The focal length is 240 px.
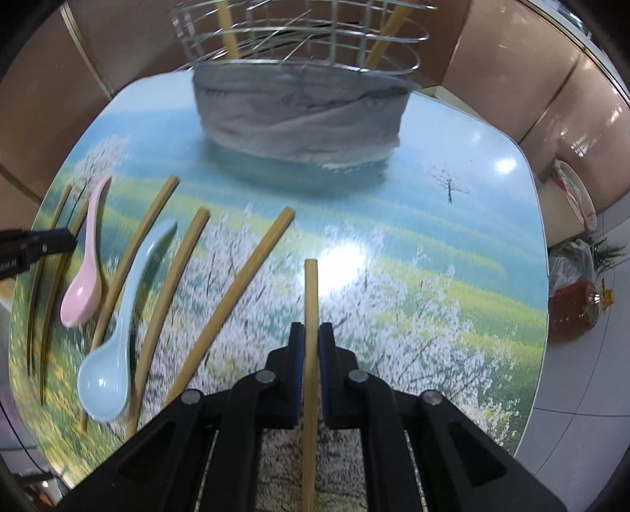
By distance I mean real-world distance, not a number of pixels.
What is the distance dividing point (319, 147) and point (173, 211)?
0.363 ft

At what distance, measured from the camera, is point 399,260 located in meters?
0.139

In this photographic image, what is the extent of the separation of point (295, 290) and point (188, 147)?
15.4cm

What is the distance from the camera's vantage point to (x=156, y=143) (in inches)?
6.80

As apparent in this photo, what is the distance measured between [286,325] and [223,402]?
0.222 feet

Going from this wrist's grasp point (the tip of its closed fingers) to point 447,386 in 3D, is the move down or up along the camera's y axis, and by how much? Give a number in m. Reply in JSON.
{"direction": "down", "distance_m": 0.037}

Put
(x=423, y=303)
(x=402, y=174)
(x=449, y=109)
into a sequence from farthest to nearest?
1. (x=449, y=109)
2. (x=402, y=174)
3. (x=423, y=303)

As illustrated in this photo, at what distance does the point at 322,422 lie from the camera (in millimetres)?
113

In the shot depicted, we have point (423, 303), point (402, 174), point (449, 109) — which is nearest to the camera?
point (423, 303)

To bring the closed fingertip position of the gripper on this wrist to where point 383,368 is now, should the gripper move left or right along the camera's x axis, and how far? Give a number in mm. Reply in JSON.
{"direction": "right", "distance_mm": 39}

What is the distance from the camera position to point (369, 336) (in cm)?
12.7

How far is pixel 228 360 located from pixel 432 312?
121mm

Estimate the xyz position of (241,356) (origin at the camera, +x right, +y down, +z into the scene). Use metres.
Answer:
(-0.039, 0.050, 0.123)

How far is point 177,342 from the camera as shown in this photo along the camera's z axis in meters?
0.125

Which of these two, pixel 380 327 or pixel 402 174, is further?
pixel 402 174

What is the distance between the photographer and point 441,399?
0.189 ft

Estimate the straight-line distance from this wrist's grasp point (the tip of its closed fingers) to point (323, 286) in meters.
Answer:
0.026

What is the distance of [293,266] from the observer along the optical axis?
0.138 metres

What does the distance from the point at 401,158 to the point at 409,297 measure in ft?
0.346

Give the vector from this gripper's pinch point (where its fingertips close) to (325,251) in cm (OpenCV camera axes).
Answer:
(0.7, -4.5, 1.2)

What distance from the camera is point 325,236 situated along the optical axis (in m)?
0.144

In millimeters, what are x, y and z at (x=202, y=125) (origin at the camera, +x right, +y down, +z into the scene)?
(-77, -98, 136)

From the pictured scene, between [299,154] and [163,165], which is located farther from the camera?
[163,165]

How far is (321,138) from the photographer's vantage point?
0.389 feet

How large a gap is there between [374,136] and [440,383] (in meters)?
0.149

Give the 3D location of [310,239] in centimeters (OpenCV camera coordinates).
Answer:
(-0.1, -1.6, 14.3)

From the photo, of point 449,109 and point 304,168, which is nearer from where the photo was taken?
point 304,168
